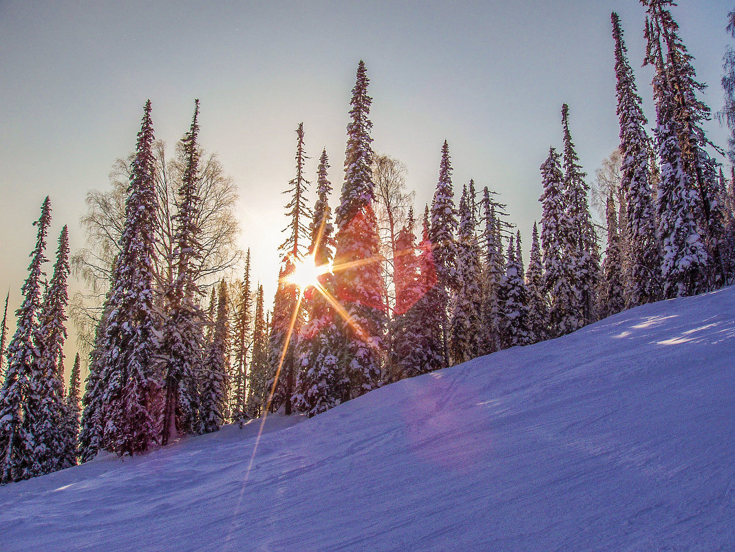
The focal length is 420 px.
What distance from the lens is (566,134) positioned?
33188 mm

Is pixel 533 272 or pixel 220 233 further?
pixel 533 272

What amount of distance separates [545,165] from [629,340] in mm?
24399

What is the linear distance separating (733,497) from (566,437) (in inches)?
87.4

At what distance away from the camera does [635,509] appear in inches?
147

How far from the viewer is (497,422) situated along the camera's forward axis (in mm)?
7176

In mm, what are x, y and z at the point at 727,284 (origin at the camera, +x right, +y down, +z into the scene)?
(20985, 482, 24641)

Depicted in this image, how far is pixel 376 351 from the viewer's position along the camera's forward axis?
2244 cm

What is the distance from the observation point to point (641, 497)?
3.91 m

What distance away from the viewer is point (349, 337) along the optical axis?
74.7ft

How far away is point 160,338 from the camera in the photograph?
18.6m

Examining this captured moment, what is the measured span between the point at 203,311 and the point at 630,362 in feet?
56.6

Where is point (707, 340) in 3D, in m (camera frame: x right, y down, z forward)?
(6.72, 1.26, 8.34)

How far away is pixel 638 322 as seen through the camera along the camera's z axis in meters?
12.4

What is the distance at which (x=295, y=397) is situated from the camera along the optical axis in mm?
22656

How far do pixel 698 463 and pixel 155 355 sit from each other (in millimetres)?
18626

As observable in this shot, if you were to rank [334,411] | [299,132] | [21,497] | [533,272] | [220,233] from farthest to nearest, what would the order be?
[533,272], [299,132], [220,233], [334,411], [21,497]

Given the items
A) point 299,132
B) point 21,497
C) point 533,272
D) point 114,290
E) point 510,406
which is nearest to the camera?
point 510,406

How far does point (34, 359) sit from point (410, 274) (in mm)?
21990

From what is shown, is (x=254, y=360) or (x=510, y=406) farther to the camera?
(x=254, y=360)

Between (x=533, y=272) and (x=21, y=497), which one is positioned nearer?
(x=21, y=497)

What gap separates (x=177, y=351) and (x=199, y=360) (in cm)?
132

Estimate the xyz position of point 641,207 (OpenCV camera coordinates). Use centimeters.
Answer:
(1639, -408, 2530)
